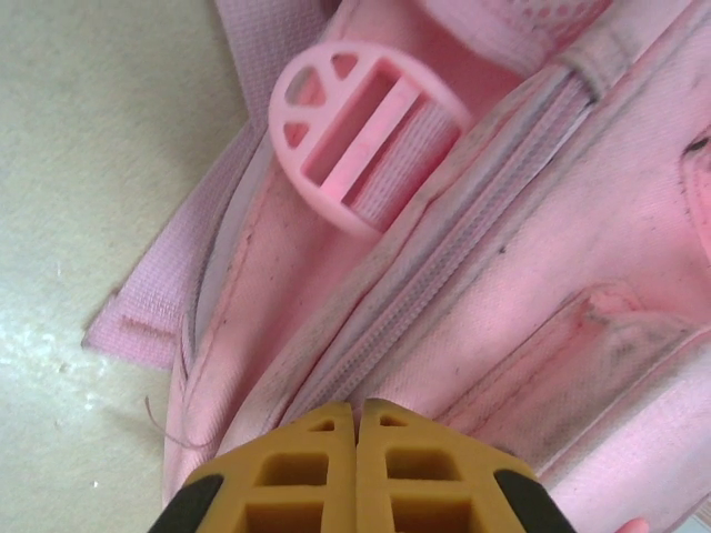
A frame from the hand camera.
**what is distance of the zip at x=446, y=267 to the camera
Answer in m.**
Around 0.091 m.

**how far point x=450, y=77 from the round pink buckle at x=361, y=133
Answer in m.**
approx 0.028 m

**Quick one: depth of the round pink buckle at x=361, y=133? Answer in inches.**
The round pink buckle at x=361, y=133 sits about 3.4 in away.

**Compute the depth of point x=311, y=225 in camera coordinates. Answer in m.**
The camera is 0.102 m from point x=311, y=225.

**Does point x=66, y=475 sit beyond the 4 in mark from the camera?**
yes

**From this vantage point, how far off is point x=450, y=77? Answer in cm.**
Point x=450, y=77 sits about 9.9 cm away.

